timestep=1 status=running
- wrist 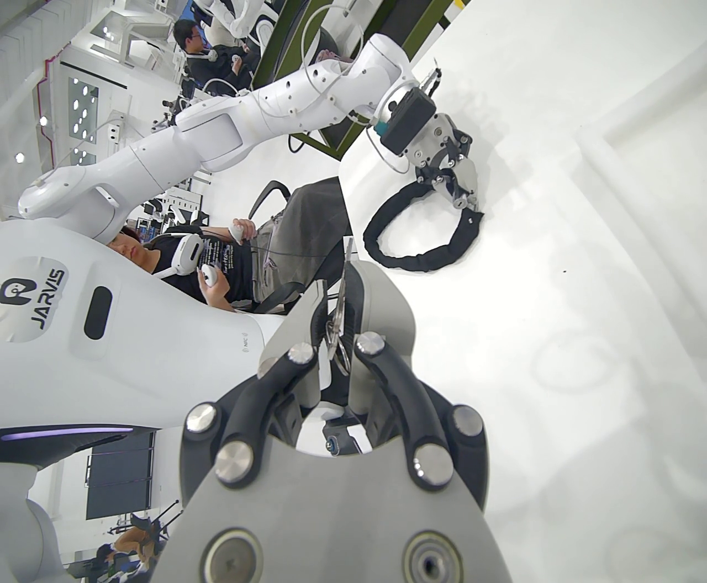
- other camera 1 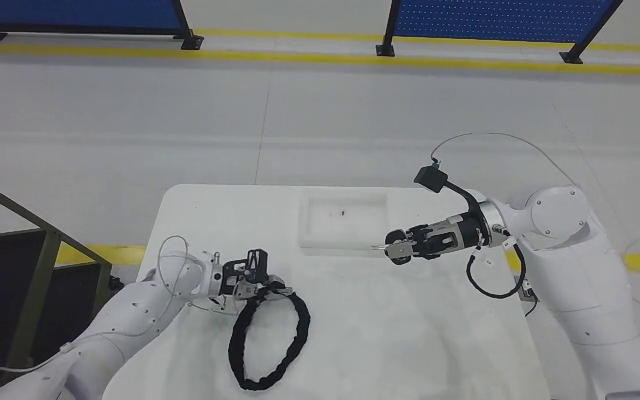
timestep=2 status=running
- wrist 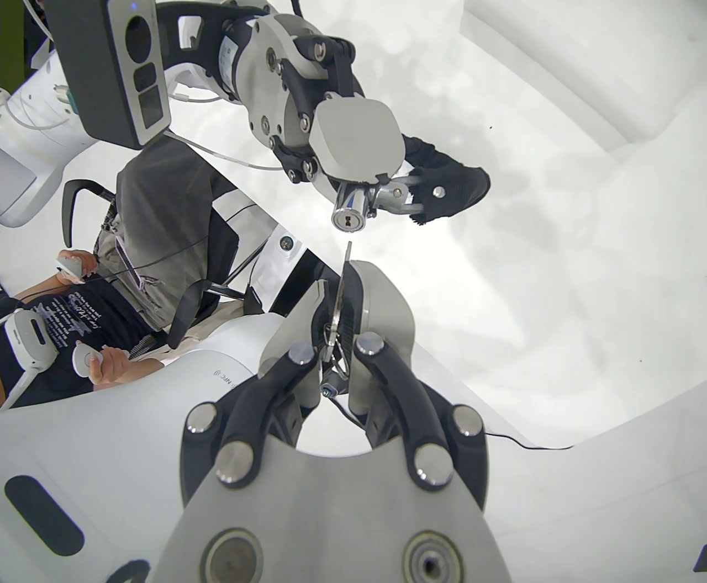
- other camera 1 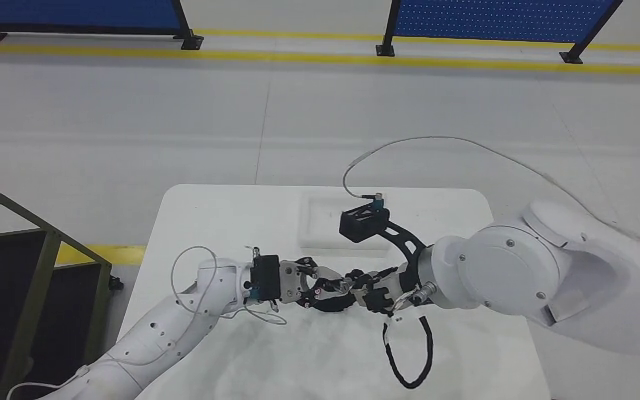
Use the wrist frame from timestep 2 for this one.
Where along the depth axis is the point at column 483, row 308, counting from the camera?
About 40.0 cm.
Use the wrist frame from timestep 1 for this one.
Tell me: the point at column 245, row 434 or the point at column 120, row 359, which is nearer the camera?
The point at column 245, row 434.
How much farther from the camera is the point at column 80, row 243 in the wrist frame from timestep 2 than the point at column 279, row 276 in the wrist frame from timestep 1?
93.0 cm.
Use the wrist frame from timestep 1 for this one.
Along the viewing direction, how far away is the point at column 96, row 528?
About 382.4 cm.
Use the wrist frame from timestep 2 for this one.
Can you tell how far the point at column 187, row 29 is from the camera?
About 15.2 cm.
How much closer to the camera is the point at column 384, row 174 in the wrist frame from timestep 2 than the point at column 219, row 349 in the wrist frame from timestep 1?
29.1 cm.
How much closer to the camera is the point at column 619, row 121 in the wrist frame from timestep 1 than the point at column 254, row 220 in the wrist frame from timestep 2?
85.6 cm.
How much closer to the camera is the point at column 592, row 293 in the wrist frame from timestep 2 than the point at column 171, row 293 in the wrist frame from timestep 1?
8.2 cm.
